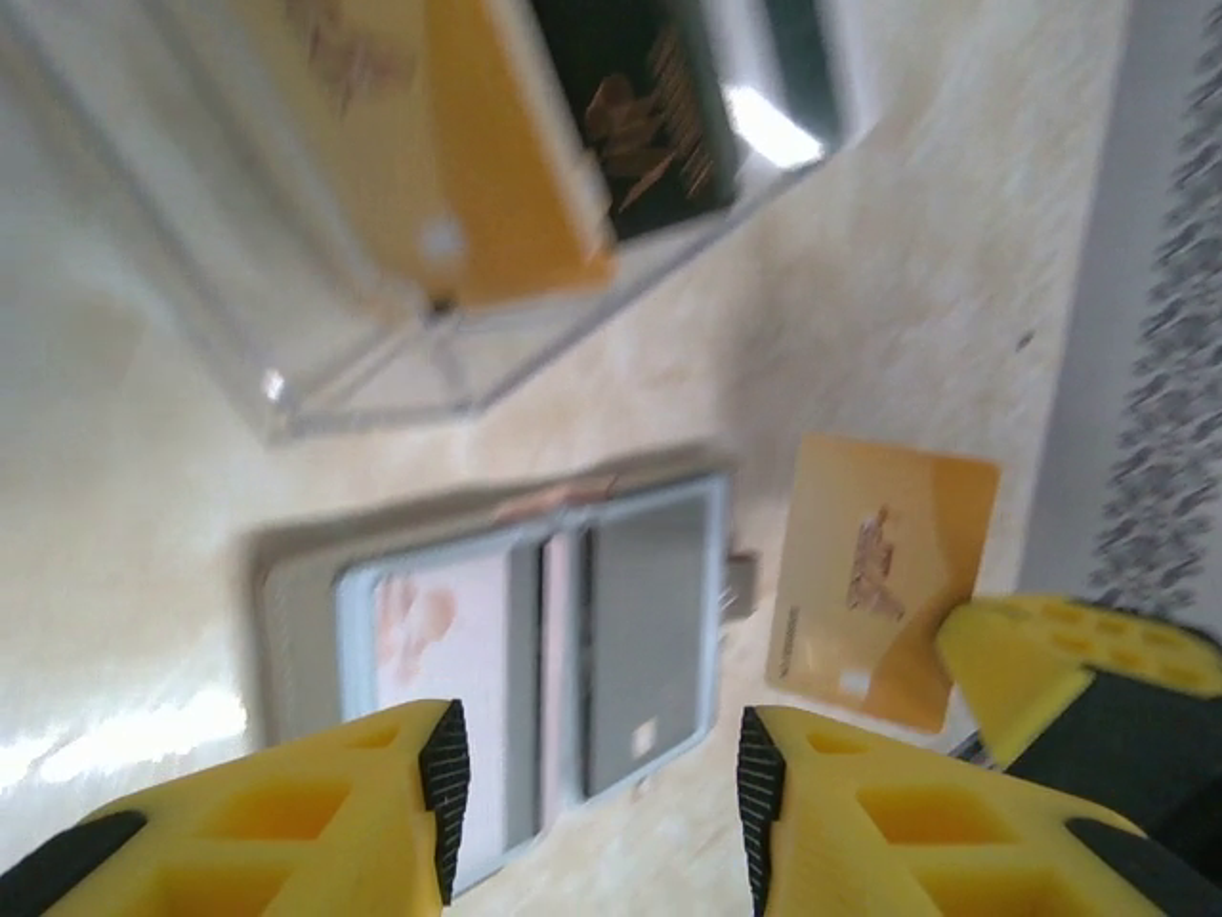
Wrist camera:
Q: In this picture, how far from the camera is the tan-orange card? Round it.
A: about 9 in
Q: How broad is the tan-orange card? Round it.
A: about 2 in
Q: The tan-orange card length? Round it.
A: about 3 in
